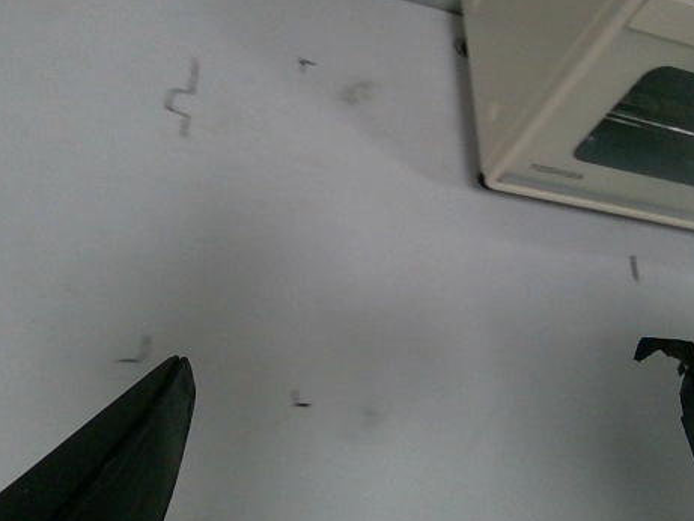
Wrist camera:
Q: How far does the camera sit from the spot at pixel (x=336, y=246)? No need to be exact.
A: Roughly 39 cm from the viewpoint.
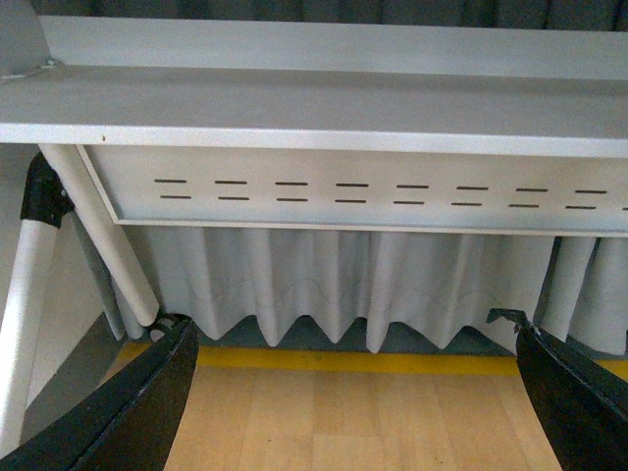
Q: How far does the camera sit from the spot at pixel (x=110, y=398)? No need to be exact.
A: Roughly 7 cm from the viewpoint.
